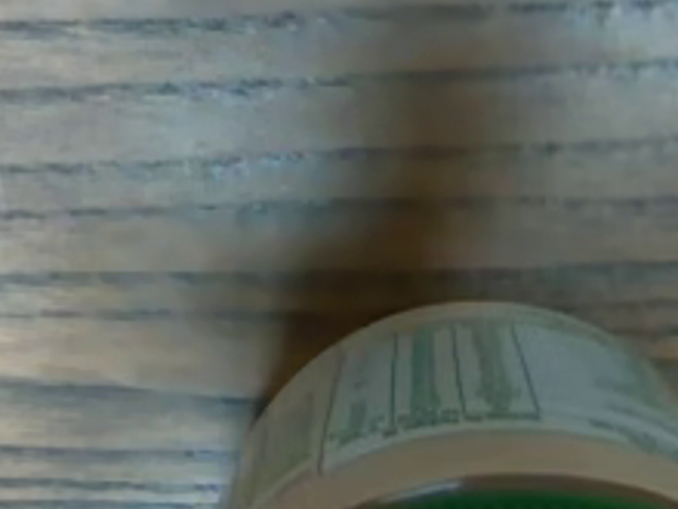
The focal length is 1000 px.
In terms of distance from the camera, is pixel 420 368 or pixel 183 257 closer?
pixel 420 368

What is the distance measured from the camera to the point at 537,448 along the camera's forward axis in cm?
8.8

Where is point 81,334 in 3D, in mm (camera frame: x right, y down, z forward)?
(-34, 11, 138)

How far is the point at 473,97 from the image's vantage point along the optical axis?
12.8cm

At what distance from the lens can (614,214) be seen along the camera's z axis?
5.07 inches

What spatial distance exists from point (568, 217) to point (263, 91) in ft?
0.14

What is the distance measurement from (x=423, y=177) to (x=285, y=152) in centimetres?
1.8

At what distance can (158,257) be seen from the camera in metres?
0.14

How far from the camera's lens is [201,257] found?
135mm

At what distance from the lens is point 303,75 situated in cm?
12.9

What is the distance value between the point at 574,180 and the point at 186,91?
0.164ft

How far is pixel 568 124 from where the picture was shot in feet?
0.42

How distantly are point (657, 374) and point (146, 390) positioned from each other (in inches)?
2.72

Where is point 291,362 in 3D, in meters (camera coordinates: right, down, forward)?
(-0.006, 0.015, 0.137)

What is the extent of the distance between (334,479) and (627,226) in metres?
0.06

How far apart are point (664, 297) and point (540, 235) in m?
0.02

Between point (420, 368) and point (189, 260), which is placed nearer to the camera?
point (420, 368)

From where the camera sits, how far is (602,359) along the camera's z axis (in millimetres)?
117

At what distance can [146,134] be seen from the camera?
132mm

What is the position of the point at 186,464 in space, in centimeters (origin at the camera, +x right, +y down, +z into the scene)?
(-2.1, 2.9, 14.1)
